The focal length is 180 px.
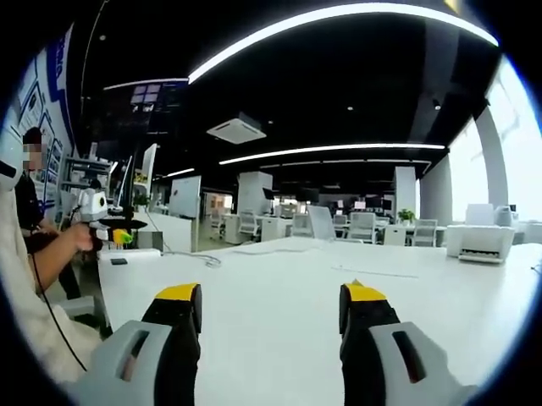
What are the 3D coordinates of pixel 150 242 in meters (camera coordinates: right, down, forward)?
(-1.446, 0.443, 1.763)

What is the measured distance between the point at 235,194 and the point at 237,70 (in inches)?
138.72

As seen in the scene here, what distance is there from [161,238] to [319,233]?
1688 millimetres

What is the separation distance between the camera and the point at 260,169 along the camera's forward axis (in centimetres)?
507.5

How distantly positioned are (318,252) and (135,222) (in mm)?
733

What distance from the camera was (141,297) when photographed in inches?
8.97

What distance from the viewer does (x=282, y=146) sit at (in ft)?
14.408

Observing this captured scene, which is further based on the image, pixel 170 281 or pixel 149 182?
pixel 149 182

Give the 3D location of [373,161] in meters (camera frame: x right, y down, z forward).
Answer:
(2.968, -1.281, 4.401)

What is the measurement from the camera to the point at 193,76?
1702 millimetres

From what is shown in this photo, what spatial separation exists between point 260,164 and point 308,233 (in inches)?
95.37

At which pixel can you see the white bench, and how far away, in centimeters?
[279, 279], 43.7 centimeters

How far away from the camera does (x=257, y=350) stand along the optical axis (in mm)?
166

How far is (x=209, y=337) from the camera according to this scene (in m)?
0.179

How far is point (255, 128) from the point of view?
3.268 meters

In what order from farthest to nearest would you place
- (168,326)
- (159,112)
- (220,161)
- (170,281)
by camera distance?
(220,161) > (159,112) > (170,281) > (168,326)

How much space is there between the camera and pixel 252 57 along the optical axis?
1.671 meters
